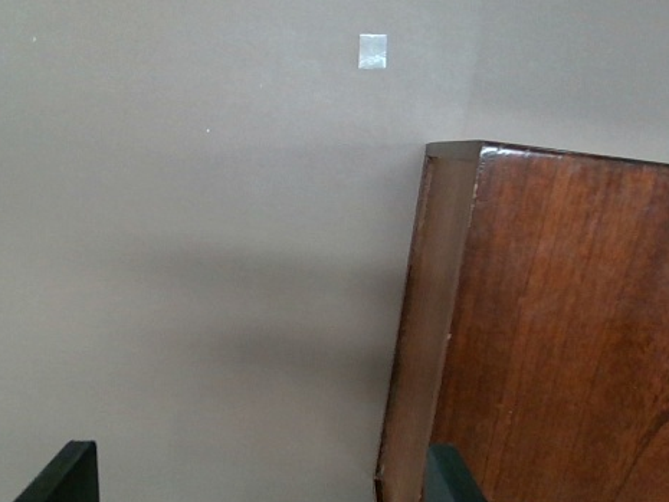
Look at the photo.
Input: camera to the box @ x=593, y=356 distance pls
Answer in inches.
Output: 13.0
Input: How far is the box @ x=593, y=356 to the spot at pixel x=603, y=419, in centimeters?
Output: 4.0
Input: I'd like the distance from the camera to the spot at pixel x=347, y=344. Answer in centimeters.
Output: 55.1
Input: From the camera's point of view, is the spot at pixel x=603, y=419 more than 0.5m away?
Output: no
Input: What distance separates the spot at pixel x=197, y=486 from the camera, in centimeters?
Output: 58.0
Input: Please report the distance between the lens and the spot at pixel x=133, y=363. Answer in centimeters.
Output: 55.5
